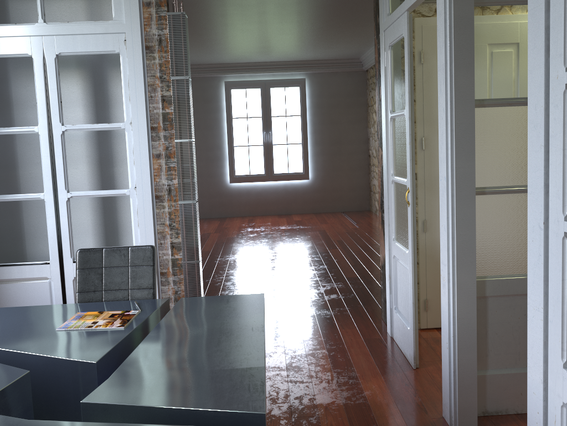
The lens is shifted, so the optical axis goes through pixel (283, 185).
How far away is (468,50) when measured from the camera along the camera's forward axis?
2.27 m

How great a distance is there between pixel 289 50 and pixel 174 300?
19.7 ft

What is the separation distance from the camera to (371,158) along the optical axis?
9638 mm

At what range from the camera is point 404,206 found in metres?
3.16

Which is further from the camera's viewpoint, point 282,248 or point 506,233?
point 282,248

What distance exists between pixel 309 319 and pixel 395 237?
43.0 inches

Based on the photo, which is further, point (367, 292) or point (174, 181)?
point (367, 292)

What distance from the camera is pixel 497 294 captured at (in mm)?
2474

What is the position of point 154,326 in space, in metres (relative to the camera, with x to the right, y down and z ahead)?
(-0.62, 0.68, 2.37)

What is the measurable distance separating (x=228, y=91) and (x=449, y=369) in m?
7.81

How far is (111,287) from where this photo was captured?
8.69 ft

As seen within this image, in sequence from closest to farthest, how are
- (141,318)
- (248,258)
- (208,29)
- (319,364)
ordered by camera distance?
(141,318)
(319,364)
(248,258)
(208,29)

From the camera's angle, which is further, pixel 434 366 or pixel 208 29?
pixel 208 29

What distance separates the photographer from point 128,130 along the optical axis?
10.4 feet

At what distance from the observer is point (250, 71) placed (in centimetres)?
953

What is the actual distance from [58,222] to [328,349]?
78.9 inches

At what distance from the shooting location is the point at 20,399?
1.73 meters

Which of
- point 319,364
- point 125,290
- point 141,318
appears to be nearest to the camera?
point 141,318

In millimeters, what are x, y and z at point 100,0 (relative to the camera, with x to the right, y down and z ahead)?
(-1281, -1290, 3431)

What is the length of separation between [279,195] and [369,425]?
7.44 meters

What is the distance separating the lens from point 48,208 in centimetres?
319

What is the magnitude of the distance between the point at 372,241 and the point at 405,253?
3.84 m

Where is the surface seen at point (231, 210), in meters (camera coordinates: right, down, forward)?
(-1.04, 0.50, 9.83)
